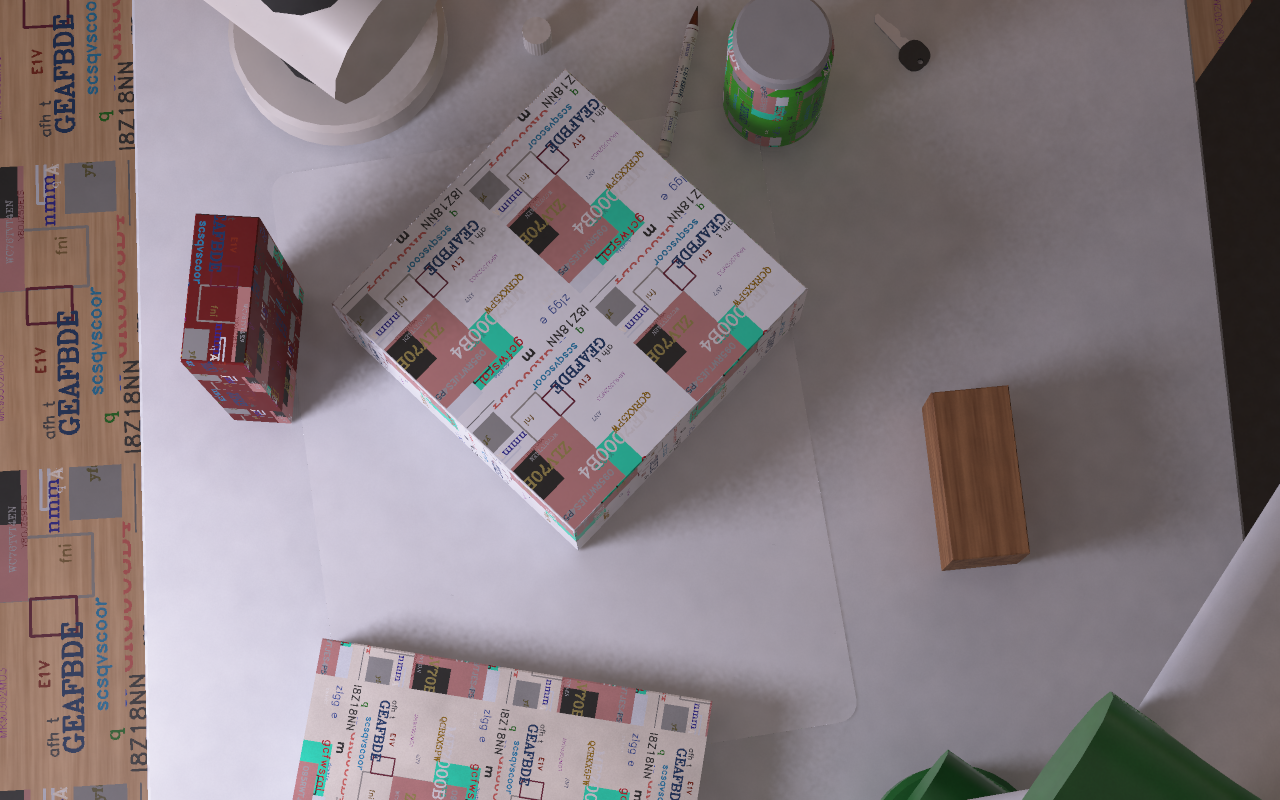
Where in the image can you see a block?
(975, 478)

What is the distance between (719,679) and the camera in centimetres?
150.1

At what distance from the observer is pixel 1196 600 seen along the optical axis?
4.953 feet

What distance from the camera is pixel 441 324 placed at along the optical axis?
4.785 feet

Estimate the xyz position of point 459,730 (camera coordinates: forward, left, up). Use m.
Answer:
(1.460, 0.110, -0.201)

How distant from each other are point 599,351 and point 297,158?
0.262 m

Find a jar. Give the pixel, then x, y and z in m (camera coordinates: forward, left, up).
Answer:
(777, 70), at (1.443, -0.083, 0.198)

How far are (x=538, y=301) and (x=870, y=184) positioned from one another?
0.813 ft

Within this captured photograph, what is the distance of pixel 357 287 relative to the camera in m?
1.463

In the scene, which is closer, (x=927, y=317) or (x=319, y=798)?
(x=319, y=798)

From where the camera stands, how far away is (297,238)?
155.6 centimetres

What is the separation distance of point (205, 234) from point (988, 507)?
49.7 centimetres

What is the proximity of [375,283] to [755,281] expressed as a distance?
0.231m

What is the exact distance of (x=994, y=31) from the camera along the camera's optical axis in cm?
158.2

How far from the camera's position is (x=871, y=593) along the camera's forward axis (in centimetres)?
151.1

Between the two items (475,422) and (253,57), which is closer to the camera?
(475,422)

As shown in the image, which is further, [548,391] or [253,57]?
[253,57]

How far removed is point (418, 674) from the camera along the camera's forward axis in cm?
146.7

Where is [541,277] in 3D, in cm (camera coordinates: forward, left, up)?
(146.4, 6.0, 7.5)
